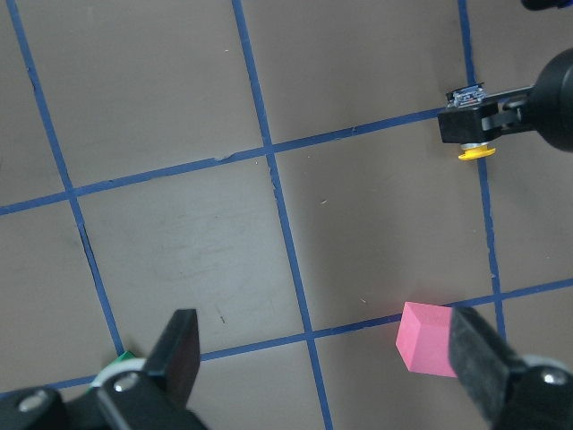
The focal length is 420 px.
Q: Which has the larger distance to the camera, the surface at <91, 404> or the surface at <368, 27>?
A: The surface at <368, 27>.
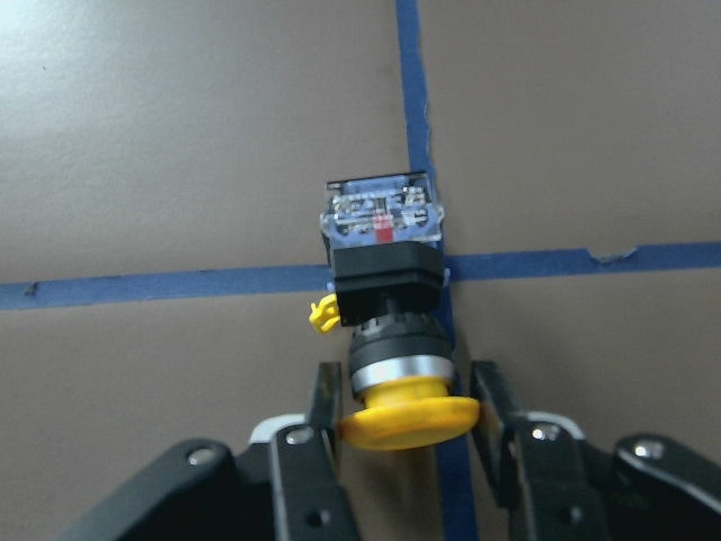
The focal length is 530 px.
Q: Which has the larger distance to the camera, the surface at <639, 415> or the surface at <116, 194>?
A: The surface at <116, 194>.
